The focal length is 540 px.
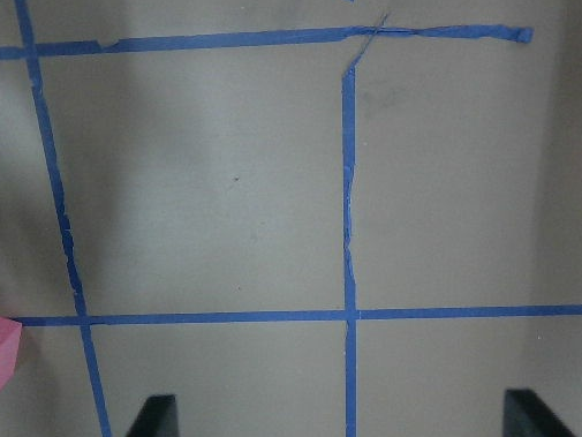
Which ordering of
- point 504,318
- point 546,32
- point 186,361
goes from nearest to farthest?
point 546,32 < point 504,318 < point 186,361

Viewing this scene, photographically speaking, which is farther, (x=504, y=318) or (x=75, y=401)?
(x=75, y=401)

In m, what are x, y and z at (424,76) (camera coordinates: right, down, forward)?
(0.101, -0.107, 0.403)

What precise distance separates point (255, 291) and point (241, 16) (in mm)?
227

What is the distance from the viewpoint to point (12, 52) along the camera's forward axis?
1.352ft

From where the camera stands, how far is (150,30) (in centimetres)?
40.2

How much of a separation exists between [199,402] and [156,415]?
40.8cm

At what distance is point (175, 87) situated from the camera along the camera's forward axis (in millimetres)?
415

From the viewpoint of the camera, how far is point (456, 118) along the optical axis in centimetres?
41.2

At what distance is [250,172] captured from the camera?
43.6 cm

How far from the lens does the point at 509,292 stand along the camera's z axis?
46.0 centimetres

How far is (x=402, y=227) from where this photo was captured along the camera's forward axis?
44.5 centimetres

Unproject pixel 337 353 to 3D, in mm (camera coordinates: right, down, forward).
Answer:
(42, 123, 490)

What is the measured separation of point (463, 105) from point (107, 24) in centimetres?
27.7

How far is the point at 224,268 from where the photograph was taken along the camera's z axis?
1.530 feet

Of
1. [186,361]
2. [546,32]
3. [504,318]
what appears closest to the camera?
[546,32]

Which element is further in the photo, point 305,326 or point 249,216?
point 305,326

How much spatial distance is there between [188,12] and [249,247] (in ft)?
0.632

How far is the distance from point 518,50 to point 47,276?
0.431 meters

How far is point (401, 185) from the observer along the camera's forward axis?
433mm

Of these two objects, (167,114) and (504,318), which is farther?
(504,318)

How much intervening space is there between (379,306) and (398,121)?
0.533 ft

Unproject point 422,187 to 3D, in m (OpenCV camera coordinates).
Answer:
(0.106, -0.025, 0.433)
